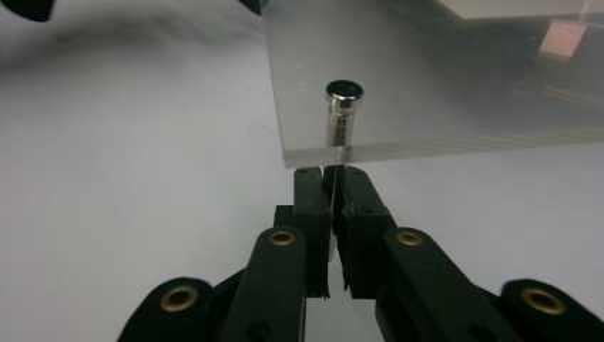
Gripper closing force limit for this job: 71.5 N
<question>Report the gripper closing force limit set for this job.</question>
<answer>71.5 N</answer>
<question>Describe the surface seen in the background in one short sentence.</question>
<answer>The background is a plain, pale whitish surface.</answer>
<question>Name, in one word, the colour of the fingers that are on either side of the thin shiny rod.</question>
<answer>black</answer>
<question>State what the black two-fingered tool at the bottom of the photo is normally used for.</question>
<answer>gripping and holding objects</answer>
<question>distance from camera to the silver standoff @ (344, 110)? [cm] Just the number.</question>
<answer>7.0</answer>
<question>Checking: how far is the spot at pixel (586, 117) from my camera right now? [cm] Just the number.</question>
<answer>17.1</answer>
<question>Please estimate how far the silver standoff @ (344, 110) lies from the spot at pixel (235, 234). [cm] Just the number.</question>
<answer>8.0</answer>
